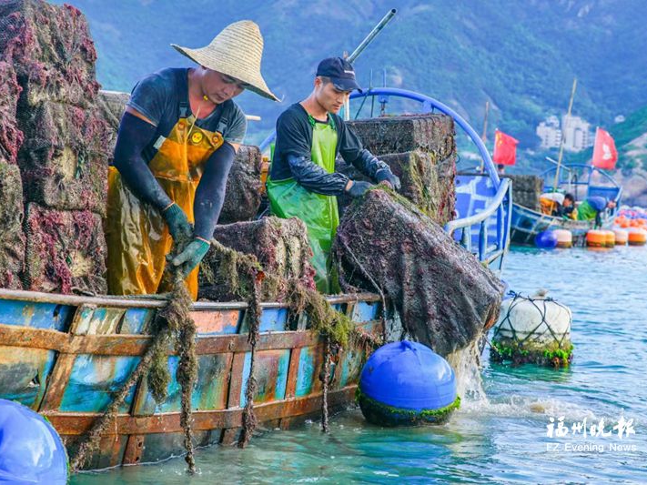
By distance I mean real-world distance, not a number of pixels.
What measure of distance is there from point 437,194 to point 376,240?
2.08 meters

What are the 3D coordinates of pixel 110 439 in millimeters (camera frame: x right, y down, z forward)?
(-1175, 1085, 5561)

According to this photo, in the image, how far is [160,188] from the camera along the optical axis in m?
5.96

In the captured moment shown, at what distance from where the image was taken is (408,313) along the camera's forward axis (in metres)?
7.87

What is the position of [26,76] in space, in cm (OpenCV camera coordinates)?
(-158, -88, 536)

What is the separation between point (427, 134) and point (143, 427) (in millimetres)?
5491

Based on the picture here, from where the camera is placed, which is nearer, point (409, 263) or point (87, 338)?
point (87, 338)

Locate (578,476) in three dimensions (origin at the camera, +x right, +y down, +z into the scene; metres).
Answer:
(1.70, 1.56, 6.72)

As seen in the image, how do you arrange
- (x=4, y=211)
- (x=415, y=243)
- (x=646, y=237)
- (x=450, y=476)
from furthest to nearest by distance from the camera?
1. (x=646, y=237)
2. (x=415, y=243)
3. (x=450, y=476)
4. (x=4, y=211)

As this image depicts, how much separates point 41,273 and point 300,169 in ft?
8.91

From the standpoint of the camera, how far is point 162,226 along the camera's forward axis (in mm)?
6229

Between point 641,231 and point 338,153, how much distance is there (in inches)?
1314

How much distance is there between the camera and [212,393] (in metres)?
6.12

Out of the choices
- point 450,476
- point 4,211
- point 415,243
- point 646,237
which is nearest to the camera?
point 4,211

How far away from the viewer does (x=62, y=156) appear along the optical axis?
551cm

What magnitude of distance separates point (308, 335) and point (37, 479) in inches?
112

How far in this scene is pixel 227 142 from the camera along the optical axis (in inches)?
248

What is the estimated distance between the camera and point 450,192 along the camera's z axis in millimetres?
10763

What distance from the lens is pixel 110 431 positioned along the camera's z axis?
554 centimetres

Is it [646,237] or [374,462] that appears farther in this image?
[646,237]

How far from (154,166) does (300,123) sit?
1858 millimetres

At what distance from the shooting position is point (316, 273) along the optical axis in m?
7.78

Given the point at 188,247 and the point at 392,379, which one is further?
the point at 392,379
